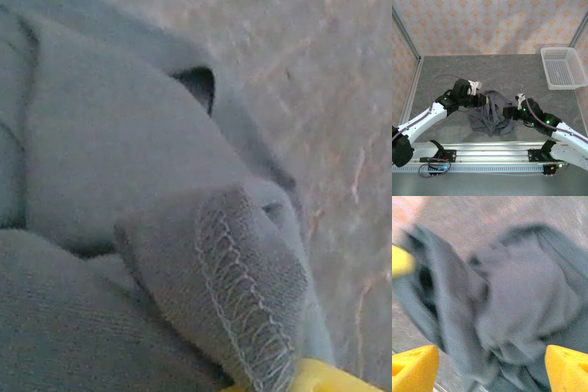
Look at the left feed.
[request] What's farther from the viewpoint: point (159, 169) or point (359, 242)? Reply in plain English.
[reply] Point (359, 242) lies farther out.
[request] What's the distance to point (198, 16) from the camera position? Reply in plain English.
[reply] It's roughly 33.8 cm from the lens.
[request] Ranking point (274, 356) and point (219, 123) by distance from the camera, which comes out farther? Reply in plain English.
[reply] Farther: point (219, 123)
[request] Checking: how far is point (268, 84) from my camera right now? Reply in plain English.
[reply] Estimated at 36.2 cm.
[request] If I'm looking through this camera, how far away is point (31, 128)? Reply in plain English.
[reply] The depth is 20.0 cm.
